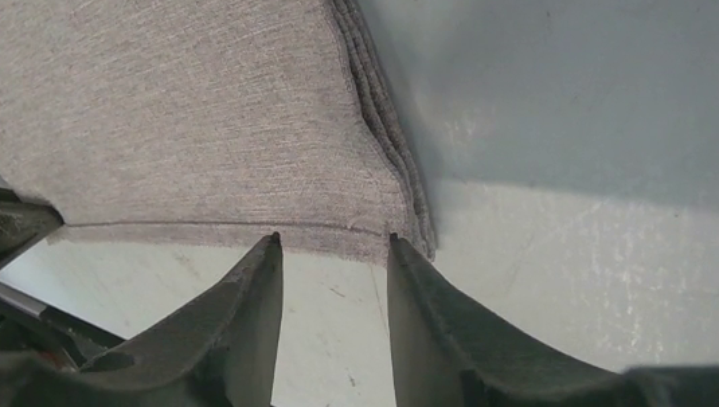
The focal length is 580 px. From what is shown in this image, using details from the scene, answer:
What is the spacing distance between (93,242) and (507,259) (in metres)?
0.251

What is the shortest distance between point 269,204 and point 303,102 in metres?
0.052

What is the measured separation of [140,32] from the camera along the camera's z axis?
18.4cm

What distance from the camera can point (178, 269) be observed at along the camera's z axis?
29.0 centimetres

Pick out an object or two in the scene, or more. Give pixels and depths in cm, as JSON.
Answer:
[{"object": "napkin", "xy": [114, 61], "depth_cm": 20.1}]

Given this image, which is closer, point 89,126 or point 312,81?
point 312,81

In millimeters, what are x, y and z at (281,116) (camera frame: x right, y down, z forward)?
(-23, -26, 171)

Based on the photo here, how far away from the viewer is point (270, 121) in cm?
17.5

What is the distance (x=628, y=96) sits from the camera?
0.120 meters

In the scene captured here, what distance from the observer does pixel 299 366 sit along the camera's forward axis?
0.282m

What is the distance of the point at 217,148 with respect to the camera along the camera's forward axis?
200mm

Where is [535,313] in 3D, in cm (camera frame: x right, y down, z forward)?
(5.1, 3.2, 17.3)

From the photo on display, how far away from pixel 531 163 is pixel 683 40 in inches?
1.72

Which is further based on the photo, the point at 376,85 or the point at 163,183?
the point at 163,183

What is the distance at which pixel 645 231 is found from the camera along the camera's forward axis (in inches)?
5.40

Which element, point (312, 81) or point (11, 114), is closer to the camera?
point (312, 81)

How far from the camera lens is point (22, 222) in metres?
0.303

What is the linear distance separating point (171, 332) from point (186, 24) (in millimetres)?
114
